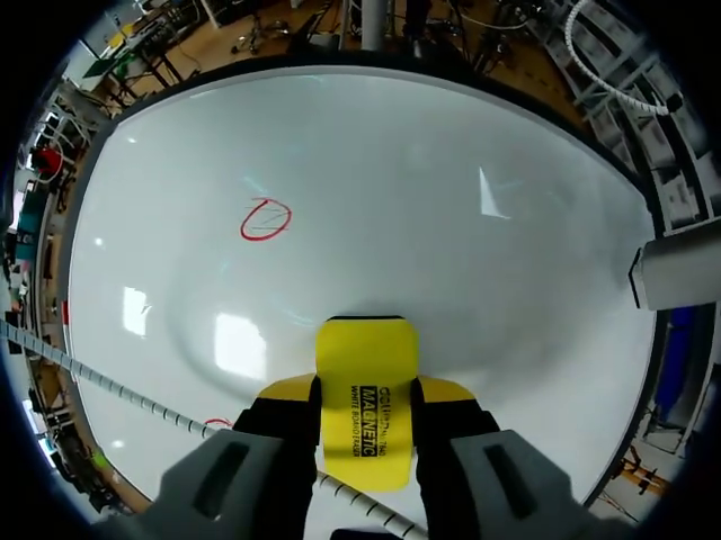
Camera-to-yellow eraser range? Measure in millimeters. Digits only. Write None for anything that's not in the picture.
95
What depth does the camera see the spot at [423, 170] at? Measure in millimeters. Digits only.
141
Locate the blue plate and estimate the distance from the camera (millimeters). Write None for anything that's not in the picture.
None
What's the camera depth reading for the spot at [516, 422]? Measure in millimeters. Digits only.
127
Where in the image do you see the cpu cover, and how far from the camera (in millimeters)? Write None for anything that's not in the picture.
None
